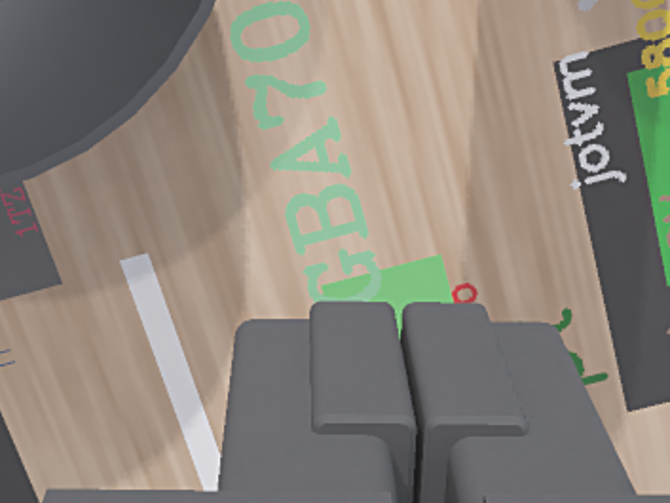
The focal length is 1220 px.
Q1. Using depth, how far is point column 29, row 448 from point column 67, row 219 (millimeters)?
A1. 81

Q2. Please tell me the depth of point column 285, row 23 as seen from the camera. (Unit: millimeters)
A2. 350

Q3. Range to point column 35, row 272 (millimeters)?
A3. 375

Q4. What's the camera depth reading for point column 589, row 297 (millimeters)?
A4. 381

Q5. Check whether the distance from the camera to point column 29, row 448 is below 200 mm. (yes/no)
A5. no

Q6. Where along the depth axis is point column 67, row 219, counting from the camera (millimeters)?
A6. 369

